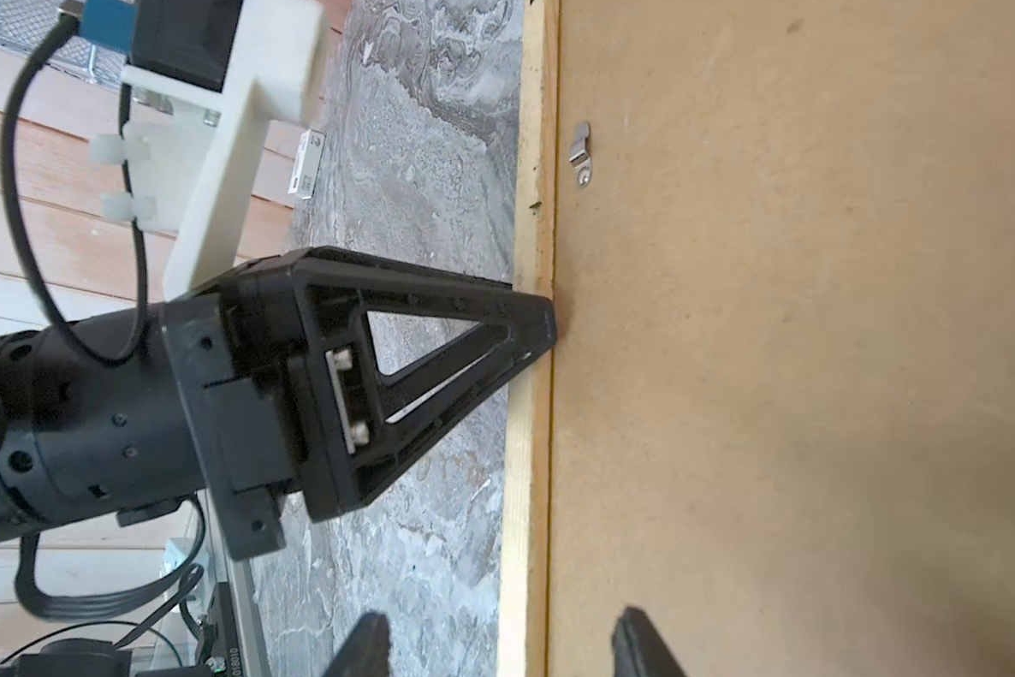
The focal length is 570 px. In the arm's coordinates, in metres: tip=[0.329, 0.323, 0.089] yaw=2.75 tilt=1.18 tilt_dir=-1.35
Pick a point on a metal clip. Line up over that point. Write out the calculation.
Metal clip: pixel (580, 137)
Spot straight below the gripper: (736, 617)
Gap right in the picture ≈ -0.035 m
Gap up in the picture ≈ 0.147 m
Picture right, in the arm's axes = (cos(yaw), sin(yaw)) = (cos(2.75), sin(2.75)) = (-0.924, 0.382)
Picture up, in the arm's axes = (-sin(yaw), cos(yaw)) = (-0.382, -0.924)
Move = gap right × picture right + gap up × picture up = -0.035 × (-0.924, 0.382) + 0.147 × (-0.382, -0.924) = (-0.024, -0.149) m
New position = tip + move = (0.329, 0.323) + (-0.024, -0.149) = (0.305, 0.174) m
Distance to move = √((-0.024)² + (-0.149)²) = 0.151 m
Lined up before the move (within 0.02 m)? 0.151 ≥ 0.02, so no
